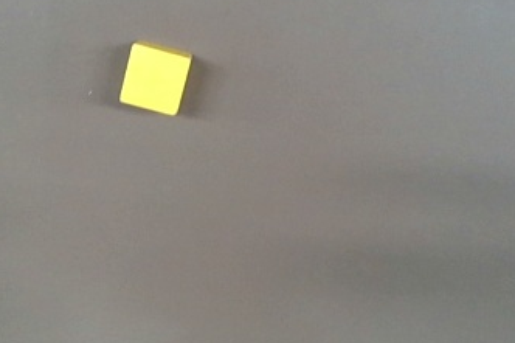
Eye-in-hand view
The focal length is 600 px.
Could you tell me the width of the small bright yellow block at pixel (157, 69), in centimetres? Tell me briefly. To fit around the small bright yellow block at pixel (157, 69), the fingers should spread 5.0cm.
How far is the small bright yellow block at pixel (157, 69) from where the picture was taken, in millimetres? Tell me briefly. From the lens, the small bright yellow block at pixel (157, 69) is about 494mm away.
